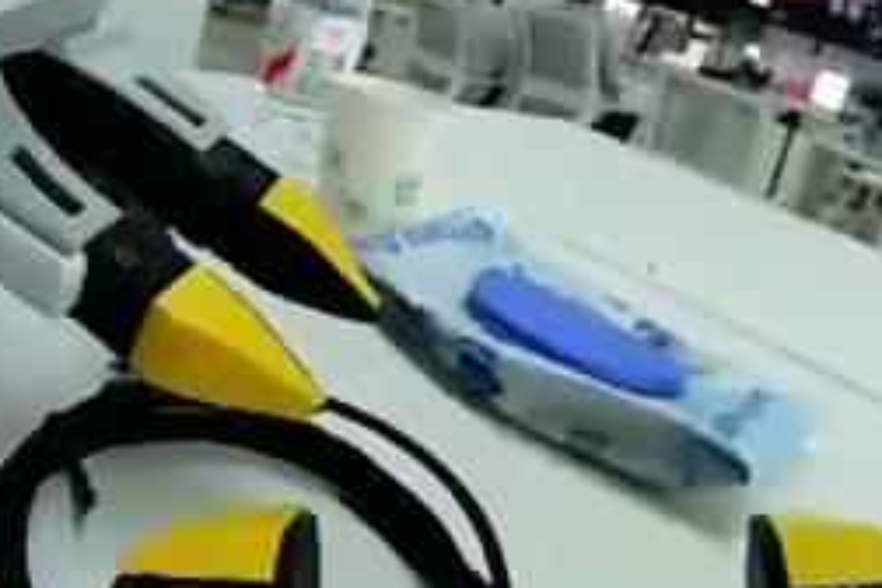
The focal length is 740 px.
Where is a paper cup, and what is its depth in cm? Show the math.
Pixel: (386, 127)
Edge pixels: (323, 148), (431, 155)
Apparent span = sqrt((431 - 323)^2 + (155 - 148)^2) = 108 px
Physical span: about 5.9 cm
Depth = focal length * physical span / apparent span = 740 * 5.9 / 108 = 40.4 cm
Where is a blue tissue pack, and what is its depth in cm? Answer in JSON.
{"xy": [540, 344], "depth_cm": 29.9}
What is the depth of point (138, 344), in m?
0.163
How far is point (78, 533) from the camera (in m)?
0.146
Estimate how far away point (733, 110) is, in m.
2.944
